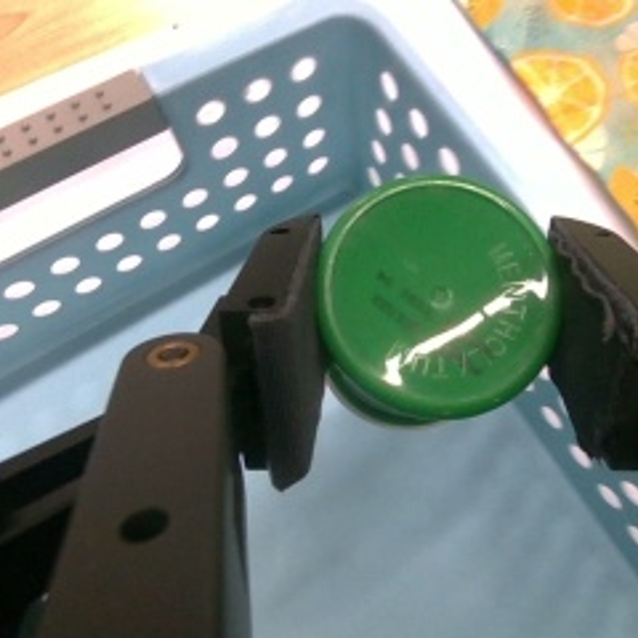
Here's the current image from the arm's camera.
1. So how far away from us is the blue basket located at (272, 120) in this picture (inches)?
Around 7.0 inches
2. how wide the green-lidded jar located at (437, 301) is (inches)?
Around 1.4 inches
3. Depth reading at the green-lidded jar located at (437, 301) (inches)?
Around 3.4 inches
